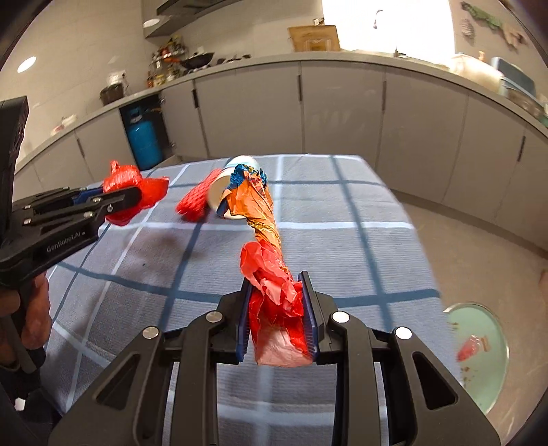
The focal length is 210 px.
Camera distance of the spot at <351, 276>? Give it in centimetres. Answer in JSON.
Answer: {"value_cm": 19.6}
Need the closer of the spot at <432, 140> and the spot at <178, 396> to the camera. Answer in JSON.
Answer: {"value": "spot at <178, 396>"}
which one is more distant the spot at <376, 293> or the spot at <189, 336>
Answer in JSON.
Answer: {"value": "spot at <376, 293>"}
